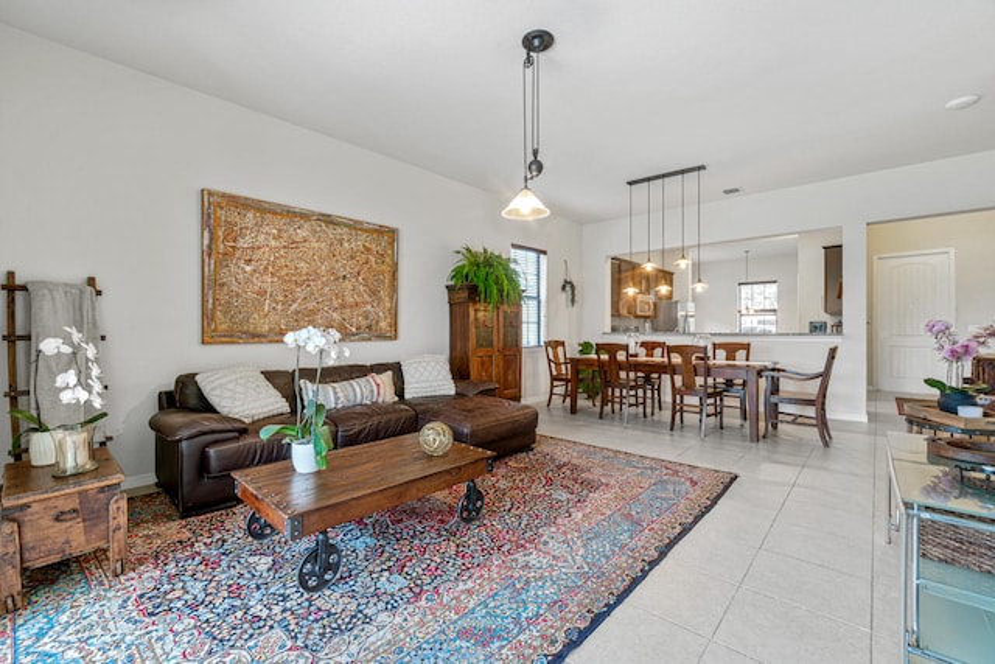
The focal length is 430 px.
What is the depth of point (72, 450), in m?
2.031
